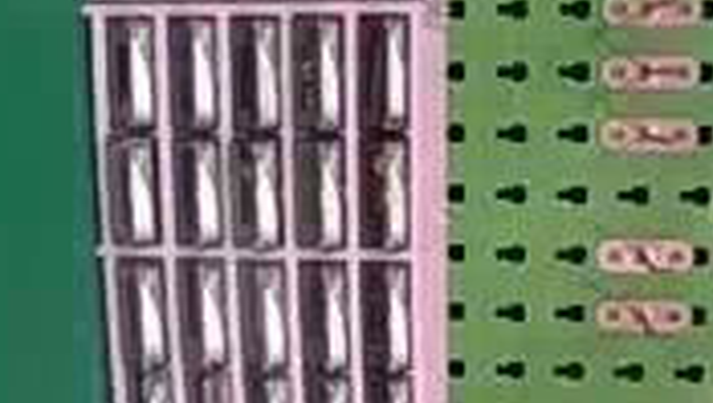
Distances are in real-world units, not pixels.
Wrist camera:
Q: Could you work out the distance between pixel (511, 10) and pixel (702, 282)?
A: 27.6 centimetres.
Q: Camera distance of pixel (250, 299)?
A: 61.9 centimetres.
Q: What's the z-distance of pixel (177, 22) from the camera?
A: 59.6 centimetres.
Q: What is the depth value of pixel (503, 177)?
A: 71.3 centimetres.
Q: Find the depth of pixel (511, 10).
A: 72.5 centimetres.
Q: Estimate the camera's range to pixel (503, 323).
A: 72.6 centimetres.
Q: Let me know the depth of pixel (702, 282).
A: 68.6 centimetres.
